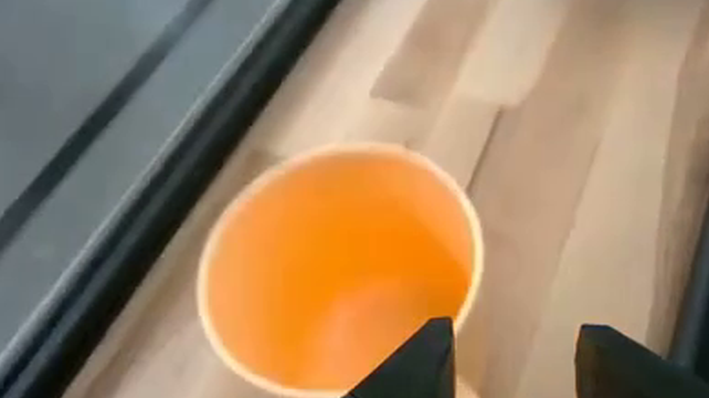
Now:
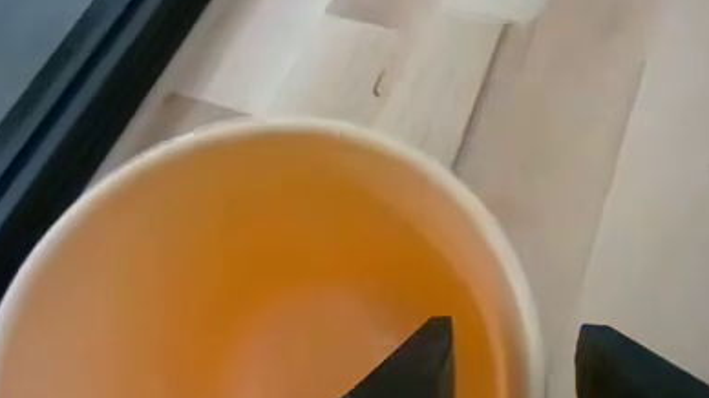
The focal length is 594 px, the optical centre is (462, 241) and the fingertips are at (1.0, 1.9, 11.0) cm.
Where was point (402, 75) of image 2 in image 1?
[426, 142]
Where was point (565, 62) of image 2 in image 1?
[543, 138]
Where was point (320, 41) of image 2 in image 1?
[365, 116]
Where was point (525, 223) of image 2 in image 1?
[511, 250]
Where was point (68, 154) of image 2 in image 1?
[191, 179]
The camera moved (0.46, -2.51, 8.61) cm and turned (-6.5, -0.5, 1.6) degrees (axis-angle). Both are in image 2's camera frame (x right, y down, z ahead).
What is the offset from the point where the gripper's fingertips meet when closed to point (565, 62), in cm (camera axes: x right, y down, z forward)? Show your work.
In image 1: (543, 138)
Lens distortion: small
With the camera's turn undone = (543, 138) rotated by (6.5, 0.5, -1.6) degrees = (547, 64)
Shift in x = 547 - 565 = -18 px
Pixels from centre = 547 - 462 = 85 px
Depth = (focal length × move right - pixels from centre × move ahead) / shift = (594 × 0.46 - 85 × 8.61) / (-18) = (273.24 - 731.85) / (-18) = -458.61 / (-18) = 25.5 cm
Right of the camera = (x - centre x) × depth / focal length = (565 - 462) × 25.5 / 594 = 4.4 cm
Down from the camera = (y - centre y) × depth / focal length = (62 - 241) × 25.5 / 594 = -7.7 cm
From the fingertips = (right, down, depth) - fingertips = (4.4, -7.7, 25.5) - (1.0, 1.9, 11.0) = (3.4, -9.6, 14.5) cm
Between the fingers? no
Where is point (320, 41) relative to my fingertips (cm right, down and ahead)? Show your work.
In image 1: (365, 116)
Lens distortion: small
With the camera's turn undone = (365, 116) rotated by (6.5, 0.5, -1.6) degrees = (363, 47)
Shift in x = 363 - 320 = 43 px
Pixels from centre = 363 - 462 = -99 px
Depth = (focal length × move right - pixels from centre × move ahead) / shift = (594 × 0.46 - (-99) × 8.61) / 43 = (273.24 - (-852.39)) / 43 = 1125.63 / 43 = 26.2 cm
Right of the camera = (x - centre x) × depth / focal length = (320 - 462) × 26.2 / 594 = -6.3 cm
Down from the camera = (y - centre y) × depth / focal length = (41 - 241) × 26.2 / 594 = -8.8 cm
From the fingertips = (right, down, depth) - fingertips = (-6.3, -8.8, 26.2) - (1.0, 1.9, 11.0) = (-7.3, -10.7, 15.2) cm
Between the fingers? no
